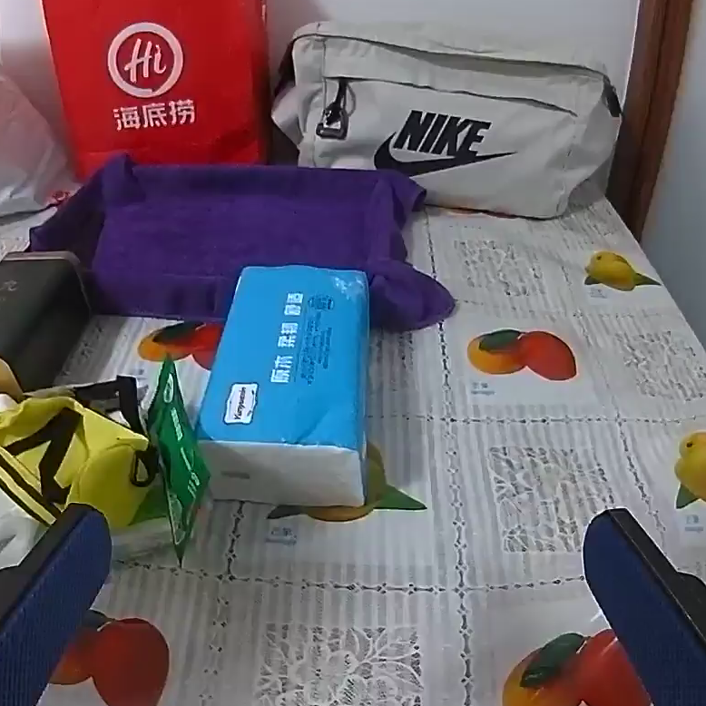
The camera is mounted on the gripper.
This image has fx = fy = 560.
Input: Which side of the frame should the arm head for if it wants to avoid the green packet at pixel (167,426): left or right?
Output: right
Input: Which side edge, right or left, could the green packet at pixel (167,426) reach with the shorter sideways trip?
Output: left
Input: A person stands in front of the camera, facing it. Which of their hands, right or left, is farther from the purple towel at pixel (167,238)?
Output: left
